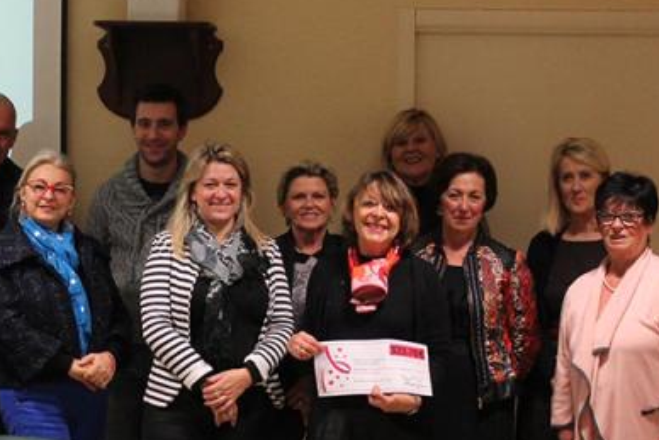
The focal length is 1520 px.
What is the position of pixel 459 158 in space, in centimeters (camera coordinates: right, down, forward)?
(41, -19, 479)

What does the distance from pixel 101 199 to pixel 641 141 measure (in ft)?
6.48

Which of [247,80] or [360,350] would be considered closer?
[360,350]

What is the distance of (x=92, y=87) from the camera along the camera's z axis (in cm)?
558

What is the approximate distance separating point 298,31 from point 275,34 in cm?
8

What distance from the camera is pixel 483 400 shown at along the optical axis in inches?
184

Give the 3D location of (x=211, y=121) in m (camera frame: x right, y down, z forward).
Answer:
(-0.43, -0.36, 5.58)

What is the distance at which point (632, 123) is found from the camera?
5561mm

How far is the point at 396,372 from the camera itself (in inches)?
175

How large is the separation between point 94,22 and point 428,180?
1.35m

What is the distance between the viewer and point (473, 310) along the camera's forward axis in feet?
15.3

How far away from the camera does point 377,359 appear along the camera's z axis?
446 cm

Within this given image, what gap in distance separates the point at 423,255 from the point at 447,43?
43.1 inches

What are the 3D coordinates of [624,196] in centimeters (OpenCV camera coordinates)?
(85, -7, 438)

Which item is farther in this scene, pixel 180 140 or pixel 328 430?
pixel 180 140

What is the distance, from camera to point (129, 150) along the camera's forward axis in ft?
18.3

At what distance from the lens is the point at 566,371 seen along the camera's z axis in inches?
179

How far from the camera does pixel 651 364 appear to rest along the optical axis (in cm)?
435

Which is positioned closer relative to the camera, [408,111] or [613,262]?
[613,262]

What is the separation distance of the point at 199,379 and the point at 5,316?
62cm

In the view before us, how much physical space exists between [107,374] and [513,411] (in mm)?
1305
